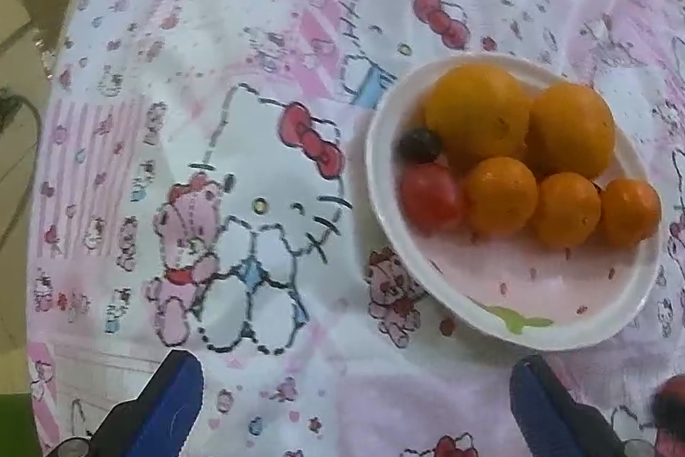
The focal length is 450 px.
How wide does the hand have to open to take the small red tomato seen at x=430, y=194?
3.2 centimeters
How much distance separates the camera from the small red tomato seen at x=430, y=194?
22.8 centimeters
